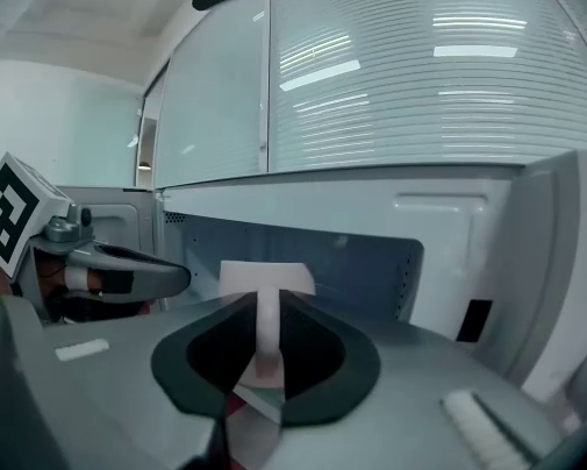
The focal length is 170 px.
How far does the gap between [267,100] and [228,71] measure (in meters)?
0.389

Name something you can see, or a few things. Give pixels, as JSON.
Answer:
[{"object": "pale cup", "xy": [264, 276]}]

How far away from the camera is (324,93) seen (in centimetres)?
41.2

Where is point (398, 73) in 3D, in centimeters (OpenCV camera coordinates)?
(28.7, -39.8, 30.9)

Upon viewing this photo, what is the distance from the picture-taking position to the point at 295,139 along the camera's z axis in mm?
479

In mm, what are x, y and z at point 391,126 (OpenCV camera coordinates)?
(245, -254, 353)

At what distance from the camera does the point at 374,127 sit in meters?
0.373

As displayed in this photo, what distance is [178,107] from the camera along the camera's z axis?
878 mm

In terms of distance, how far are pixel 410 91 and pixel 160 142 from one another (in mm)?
1643

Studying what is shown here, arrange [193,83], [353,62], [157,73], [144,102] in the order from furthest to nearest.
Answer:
[144,102], [157,73], [193,83], [353,62]

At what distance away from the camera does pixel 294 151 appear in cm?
48.8

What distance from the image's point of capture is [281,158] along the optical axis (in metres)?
0.512

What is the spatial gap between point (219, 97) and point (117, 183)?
2180 millimetres

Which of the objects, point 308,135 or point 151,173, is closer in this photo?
point 308,135

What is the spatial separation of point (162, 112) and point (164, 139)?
0.360 m

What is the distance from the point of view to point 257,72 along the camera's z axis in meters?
0.502

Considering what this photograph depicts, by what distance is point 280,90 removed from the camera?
1.557 feet

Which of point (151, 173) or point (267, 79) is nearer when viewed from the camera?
point (267, 79)
